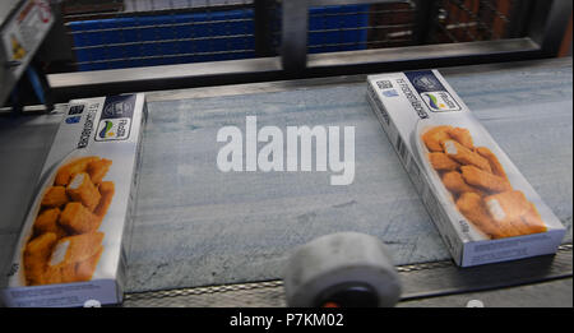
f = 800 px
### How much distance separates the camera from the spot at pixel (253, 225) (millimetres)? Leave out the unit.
913

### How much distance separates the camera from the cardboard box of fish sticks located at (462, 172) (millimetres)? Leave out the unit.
912

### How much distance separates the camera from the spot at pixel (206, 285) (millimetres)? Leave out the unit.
848

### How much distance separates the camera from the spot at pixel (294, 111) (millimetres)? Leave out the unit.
1089

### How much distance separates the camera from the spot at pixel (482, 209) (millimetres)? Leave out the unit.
866

